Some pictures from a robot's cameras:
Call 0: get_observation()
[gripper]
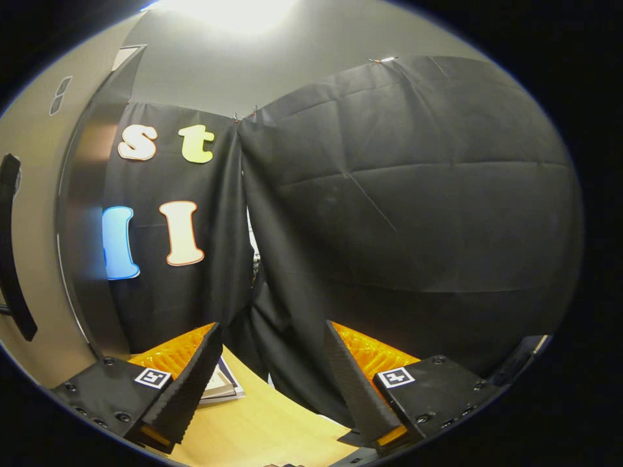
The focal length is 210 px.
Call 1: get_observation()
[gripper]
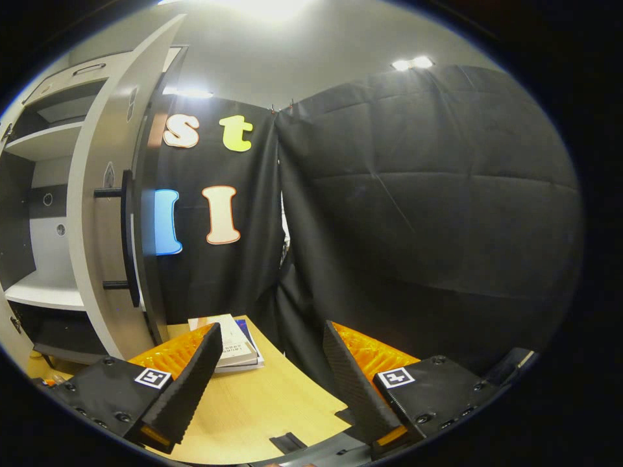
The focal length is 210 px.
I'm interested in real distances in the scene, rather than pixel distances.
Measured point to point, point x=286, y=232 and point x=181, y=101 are 103.0 cm apart.
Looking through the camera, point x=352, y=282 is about 79.3 cm away.
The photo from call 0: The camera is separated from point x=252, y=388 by 48.2 cm.
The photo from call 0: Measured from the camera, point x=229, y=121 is 102.8 cm away.
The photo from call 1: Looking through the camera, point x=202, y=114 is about 81.9 cm away.
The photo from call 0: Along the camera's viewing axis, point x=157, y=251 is 67.2 cm out.
